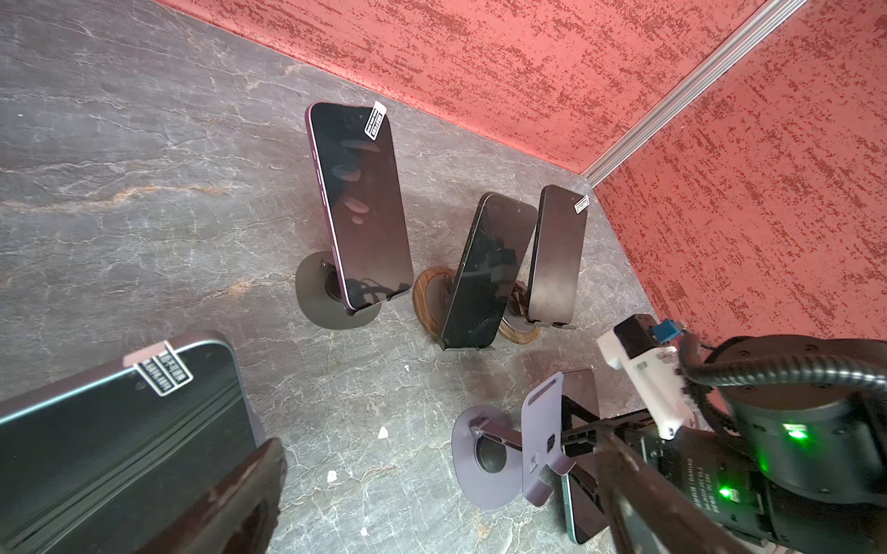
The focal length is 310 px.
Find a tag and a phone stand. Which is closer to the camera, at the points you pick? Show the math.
Tag: at (377, 116), depth: about 25.2 cm
Phone stand: at (318, 295), depth: about 29.6 cm
Compare the depths: 25.2 < 29.6
Answer: tag
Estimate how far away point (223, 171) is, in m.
0.308
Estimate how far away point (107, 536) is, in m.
0.118
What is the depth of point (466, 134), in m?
0.586
